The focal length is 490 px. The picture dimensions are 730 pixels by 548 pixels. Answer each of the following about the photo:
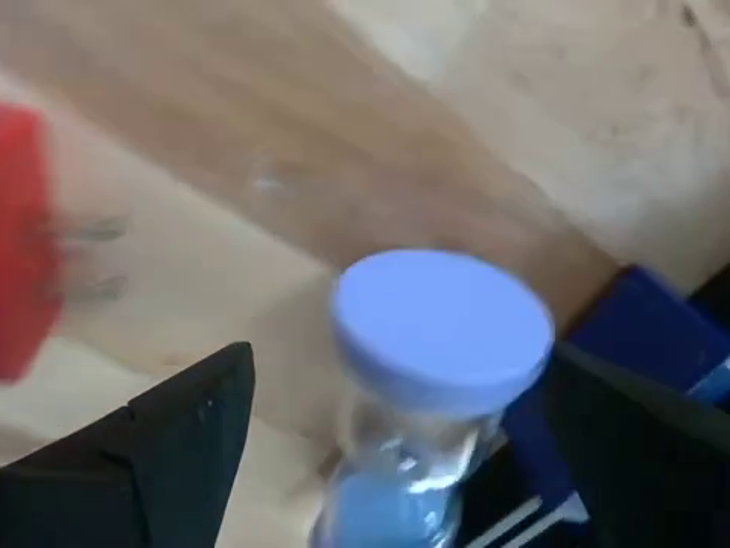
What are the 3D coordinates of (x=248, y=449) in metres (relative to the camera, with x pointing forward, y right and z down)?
(0.146, -0.035, 0.053)

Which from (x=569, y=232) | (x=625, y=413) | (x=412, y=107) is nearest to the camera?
(x=625, y=413)

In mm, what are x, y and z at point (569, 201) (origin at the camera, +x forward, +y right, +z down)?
(115, 48, -17)

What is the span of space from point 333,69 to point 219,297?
0.057 m

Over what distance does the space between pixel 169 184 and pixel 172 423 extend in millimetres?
51

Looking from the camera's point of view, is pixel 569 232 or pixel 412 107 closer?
pixel 412 107

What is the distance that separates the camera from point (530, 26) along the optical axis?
9.2 cm

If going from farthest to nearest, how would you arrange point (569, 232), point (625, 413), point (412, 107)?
point (569, 232) > point (412, 107) > point (625, 413)

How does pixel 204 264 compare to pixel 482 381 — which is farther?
pixel 204 264

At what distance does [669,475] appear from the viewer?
68 millimetres

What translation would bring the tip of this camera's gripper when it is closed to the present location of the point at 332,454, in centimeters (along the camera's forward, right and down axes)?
(4.3, -1.9, 3.7)

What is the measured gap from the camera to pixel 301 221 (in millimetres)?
107

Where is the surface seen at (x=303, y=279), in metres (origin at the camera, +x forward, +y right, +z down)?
(0.116, -0.015, 0.001)

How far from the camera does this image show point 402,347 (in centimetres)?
8.9

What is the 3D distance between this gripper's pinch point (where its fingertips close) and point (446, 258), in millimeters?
24

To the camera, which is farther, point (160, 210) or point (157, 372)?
point (157, 372)

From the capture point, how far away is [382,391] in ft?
0.296

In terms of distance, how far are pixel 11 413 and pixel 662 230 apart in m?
0.173

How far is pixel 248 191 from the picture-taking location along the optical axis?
0.102m

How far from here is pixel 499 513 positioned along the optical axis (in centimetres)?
15.0

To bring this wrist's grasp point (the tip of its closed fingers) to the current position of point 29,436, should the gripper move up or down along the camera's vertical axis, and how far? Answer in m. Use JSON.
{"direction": "down", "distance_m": 0.025}

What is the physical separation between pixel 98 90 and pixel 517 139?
0.083m

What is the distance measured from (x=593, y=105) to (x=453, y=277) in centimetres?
4.6

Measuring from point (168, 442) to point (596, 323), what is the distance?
0.111 meters

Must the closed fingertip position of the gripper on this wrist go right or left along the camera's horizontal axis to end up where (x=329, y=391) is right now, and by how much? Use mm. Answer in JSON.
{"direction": "left", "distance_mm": 19}

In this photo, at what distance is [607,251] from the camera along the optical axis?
0.125 meters

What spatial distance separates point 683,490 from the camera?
0.066 m
